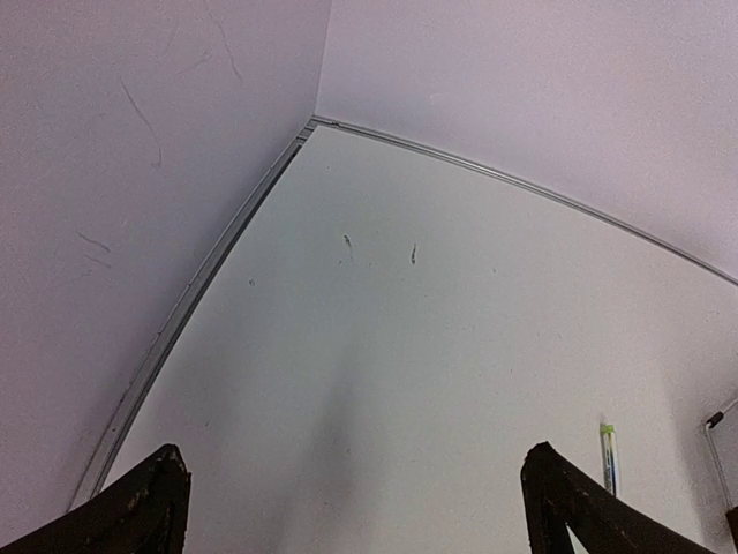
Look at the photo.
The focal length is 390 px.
Input: Please tell me the depth of the spot at pixel 497,506 as seen from the camera. I need it in meters.
Output: 0.222 m
Input: the depth at the spot at pixel 566,276 in meters?
Output: 0.389 m
Input: If I drew a straight line from the spot at pixel 268,367 to the spot at pixel 610,381, how long would it be in meters?
Output: 0.302 m
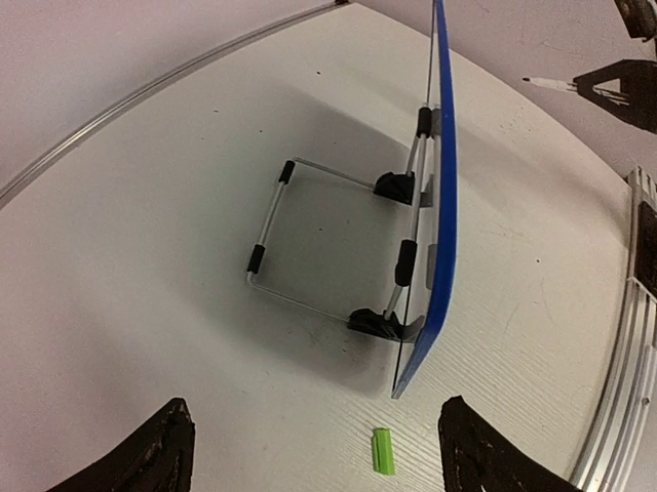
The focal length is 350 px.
Input: Please tell me the depth of the spot at pixel 302,59 as seen from the camera. I need it in meters.
Output: 0.501 m
Input: the depth at the spot at pixel 83,365 in meters?
Output: 0.253 m
Input: If I drew a straight line from the spot at pixel 176,236 to the spot at pixel 383,125, how long would it be in meters?
Output: 0.296 m
